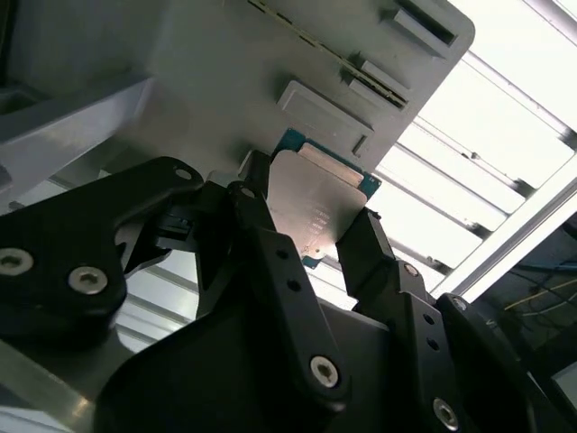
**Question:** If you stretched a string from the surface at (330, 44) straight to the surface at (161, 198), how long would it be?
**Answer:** Looks like 5.7 inches.

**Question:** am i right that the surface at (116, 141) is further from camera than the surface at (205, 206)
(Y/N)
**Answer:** Y

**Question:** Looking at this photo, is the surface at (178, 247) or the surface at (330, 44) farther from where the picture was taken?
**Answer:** Probably the surface at (330, 44).

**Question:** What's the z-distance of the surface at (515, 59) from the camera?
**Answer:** Estimated at 8.0 inches.

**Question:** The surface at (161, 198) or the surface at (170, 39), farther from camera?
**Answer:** The surface at (170, 39) is the more distant one.

